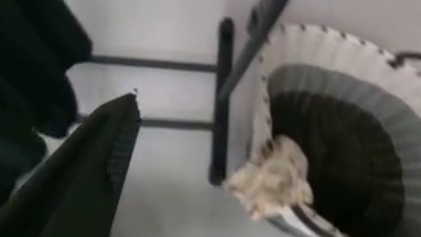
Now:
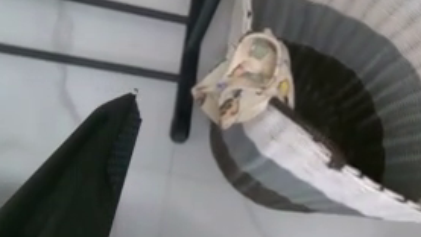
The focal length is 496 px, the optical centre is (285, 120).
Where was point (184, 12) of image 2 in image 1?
[213, 61]
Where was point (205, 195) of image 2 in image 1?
[244, 230]
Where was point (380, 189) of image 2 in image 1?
out of view
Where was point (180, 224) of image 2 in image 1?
out of view
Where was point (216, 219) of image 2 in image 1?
out of view
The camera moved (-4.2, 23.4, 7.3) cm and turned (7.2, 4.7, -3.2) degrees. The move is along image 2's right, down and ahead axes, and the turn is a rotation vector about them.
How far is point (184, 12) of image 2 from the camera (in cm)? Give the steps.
Match in image 1: (213, 61)
Lens distortion: small
Without the rotation = (213, 61) rotated by (-7.2, -4.7, 3.2) degrees = (173, 118)
Shift in y = 118 - 12 = 106 px
Pixels from centre = 118 - 120 = -2 px
Depth = (focal length * move down - pixels from centre * move ahead) / shift = (496 * 23.4 - (-2) * 7.3) / 106 = (11606.4 - (-14.6)) / 106 = 11621 / 106 = 109.6 cm
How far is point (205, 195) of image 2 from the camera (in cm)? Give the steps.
Match in image 1: (244, 230)
Lens distortion: small
Without the rotation = (244, 230) rotated by (-7.2, -4.7, 3.2) degrees = (192, 295)
Shift in y = 295 - 195 = 100 px
Pixels from centre = 295 - 120 = 175 px
Depth = (focal length * move down - pixels from centre * move ahead) / shift = (496 * 23.4 - 175 * 7.3) / 100 = (11606.4 - 1277.5) / 100 = 10328.9 / 100 = 103.3 cm
